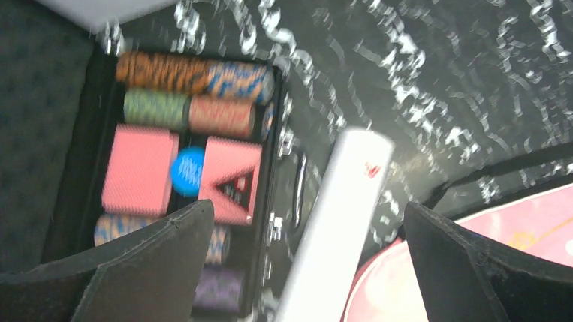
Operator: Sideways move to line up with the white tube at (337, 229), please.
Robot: 2.7 cm to the right
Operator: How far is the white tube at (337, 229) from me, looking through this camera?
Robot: around 32.8 cm
